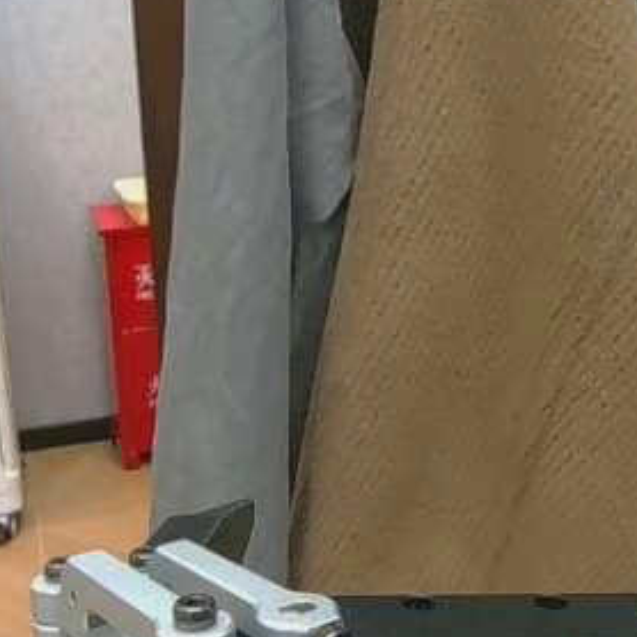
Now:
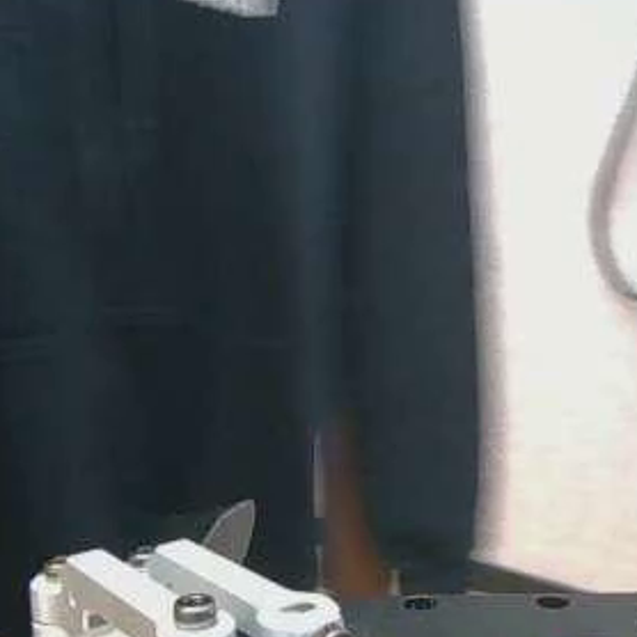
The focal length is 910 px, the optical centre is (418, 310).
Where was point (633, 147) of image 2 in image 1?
out of view
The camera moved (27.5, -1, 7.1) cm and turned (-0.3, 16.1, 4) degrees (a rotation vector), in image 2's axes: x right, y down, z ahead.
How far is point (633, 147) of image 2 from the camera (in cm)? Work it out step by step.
In image 1: out of view, so can't triangulate
Depth by eye ≈ 135.9 cm
